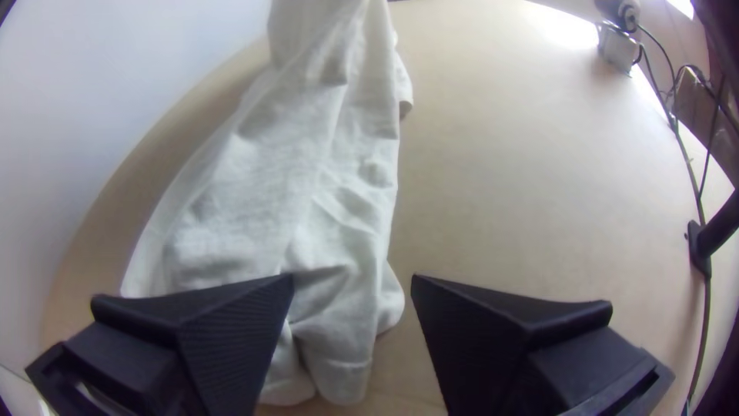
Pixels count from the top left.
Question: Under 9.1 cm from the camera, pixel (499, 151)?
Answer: nope

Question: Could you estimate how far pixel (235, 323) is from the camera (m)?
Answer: approx. 0.060 m

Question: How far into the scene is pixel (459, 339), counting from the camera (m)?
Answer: approx. 0.067 m

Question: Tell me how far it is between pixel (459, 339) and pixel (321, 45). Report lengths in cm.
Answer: approx. 16.6 cm

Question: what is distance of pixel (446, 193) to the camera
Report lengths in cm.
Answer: approx. 15.8 cm

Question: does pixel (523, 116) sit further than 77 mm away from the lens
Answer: yep

